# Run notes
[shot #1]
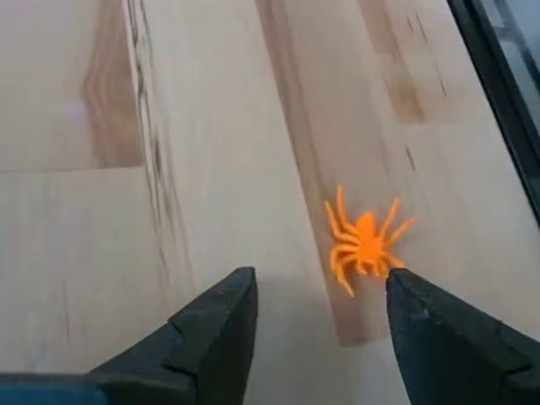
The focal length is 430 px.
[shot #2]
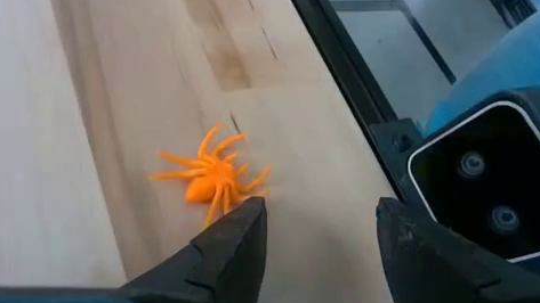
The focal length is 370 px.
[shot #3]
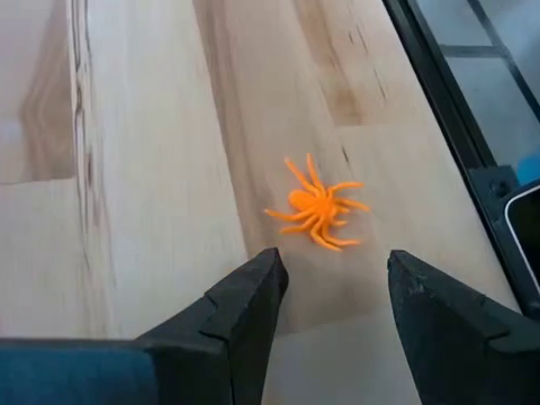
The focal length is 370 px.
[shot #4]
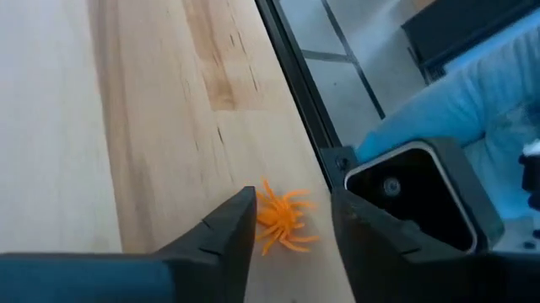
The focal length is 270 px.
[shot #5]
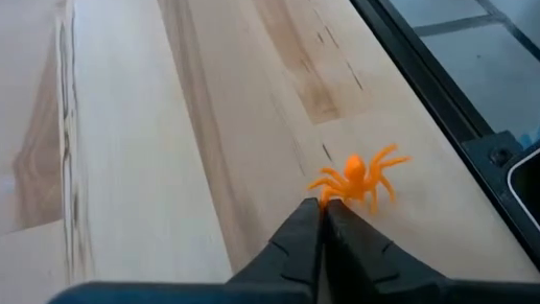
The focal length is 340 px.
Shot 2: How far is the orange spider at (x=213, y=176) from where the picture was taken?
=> About 11.0 cm.
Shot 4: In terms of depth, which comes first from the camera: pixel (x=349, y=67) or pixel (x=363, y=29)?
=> Pixel (x=349, y=67).
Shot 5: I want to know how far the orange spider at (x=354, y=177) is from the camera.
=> About 11.9 cm.
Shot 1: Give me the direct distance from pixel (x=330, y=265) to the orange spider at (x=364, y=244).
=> About 1.4 cm.
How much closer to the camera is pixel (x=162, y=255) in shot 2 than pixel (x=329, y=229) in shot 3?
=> 2.3 cm.
